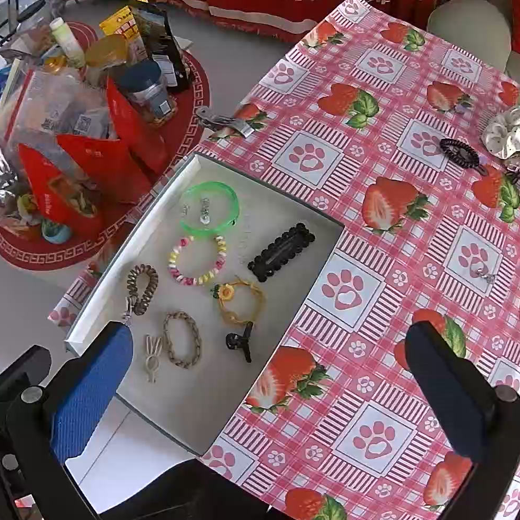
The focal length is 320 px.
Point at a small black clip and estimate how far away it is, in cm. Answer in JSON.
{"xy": [233, 340], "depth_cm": 32.8}
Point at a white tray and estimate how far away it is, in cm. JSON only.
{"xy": [190, 404], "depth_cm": 31.2}
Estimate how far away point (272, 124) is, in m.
0.450
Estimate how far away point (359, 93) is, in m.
0.457
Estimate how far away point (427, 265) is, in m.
0.354
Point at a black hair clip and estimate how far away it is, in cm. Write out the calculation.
Position in the image: (298, 238)
Edge pixels: (254, 274), (307, 229)
Size in pixels = √((307 − 254)² + (274 − 229)²) = 70 px
Real size ≈ 7.9 cm
Distance = focal length × real size / size in pixels = 320 × 7.9 / 70 = 36.1 cm
